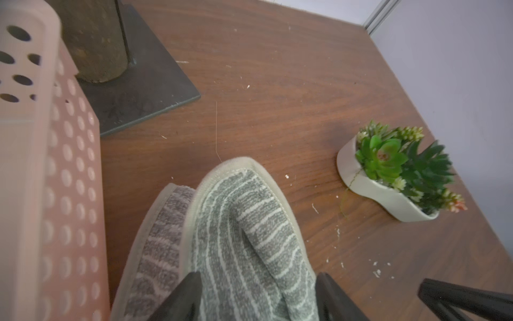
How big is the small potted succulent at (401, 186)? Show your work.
Physical size ≈ 15.6 cm
Opposite edges: (380, 124), (413, 221)
Size in the image = sqrt((413 - 380)^2 + (221 - 124)^2) = 102 px
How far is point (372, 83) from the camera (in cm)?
48.0
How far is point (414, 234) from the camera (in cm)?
31.0
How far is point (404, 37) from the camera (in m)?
0.53
